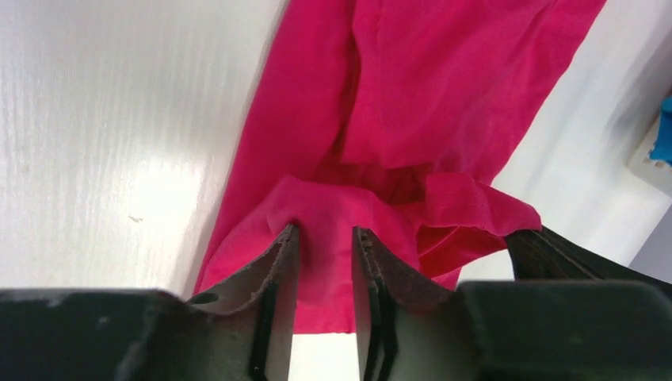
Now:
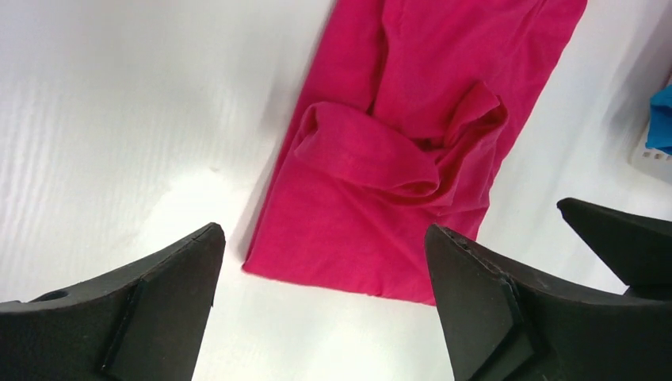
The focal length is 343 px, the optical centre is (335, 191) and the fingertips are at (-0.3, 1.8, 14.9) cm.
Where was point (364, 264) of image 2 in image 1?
[329, 307]
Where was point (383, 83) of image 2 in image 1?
[355, 109]
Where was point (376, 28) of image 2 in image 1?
[344, 35]
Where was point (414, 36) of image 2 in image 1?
[395, 45]
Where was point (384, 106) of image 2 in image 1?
[358, 138]
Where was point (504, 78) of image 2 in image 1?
[504, 87]
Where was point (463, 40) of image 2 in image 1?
[458, 48]
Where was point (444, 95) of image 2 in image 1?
[434, 116]
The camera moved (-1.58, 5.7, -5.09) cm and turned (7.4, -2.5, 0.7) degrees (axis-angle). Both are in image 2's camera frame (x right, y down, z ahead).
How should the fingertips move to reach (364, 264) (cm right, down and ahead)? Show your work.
Match in image 1: (329, 307)
Lens distortion: small
Without the rotation = (329, 307) rotated by (-7.4, 2.5, -0.7) degrees = (346, 359)
Shift in y = 359 - 264 = 95 px
Pixels from centre = 359 - 191 = 168 px
Depth = (focal length * move down - pixels from centre * move ahead) / shift = (343 * 5.7 - 168 * (-5.09)) / 95 = (1955.1 - (-855.12)) / 95 = 2810.22 / 95 = 29.6 cm
Right of the camera = (x - centre x) * depth / focal length = (364 - 335) * 29.6 / 343 = 2.5 cm
Down from the camera = (y - centre y) * depth / focal length = (264 - 191) * 29.6 / 343 = 6.3 cm
From the fingertips = (right, down, depth) - fingertips = (2.5, 6.3, 29.6) - (-0.3, 1.8, 14.9) = (2.8, 4.5, 14.7) cm
Between the fingers? no
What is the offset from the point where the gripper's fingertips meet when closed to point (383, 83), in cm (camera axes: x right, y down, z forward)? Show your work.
Match in image 1: (355, 109)
Lens distortion: small
Without the rotation = (355, 109) rotated by (-7.4, 2.5, -0.7) degrees = (369, 154)
Shift in y = 154 - 83 = 71 px
Pixels from centre = 154 - 191 = -37 px
Depth = (focal length * move down - pixels from centre * move ahead) / shift = (343 * 5.7 - (-37) * (-5.09)) / 71 = (1955.1 - 188.33) / 71 = 1766.77 / 71 = 24.9 cm
Right of the camera = (x - centre x) * depth / focal length = (383 - 335) * 24.9 / 343 = 3.5 cm
Down from the camera = (y - centre y) * depth / focal length = (83 - 191) * 24.9 / 343 = -7.8 cm
From the fingertips = (right, down, depth) - fingertips = (3.5, -7.8, 24.9) - (-0.3, 1.8, 14.9) = (3.8, -9.6, 10.0) cm
Between the fingers? no
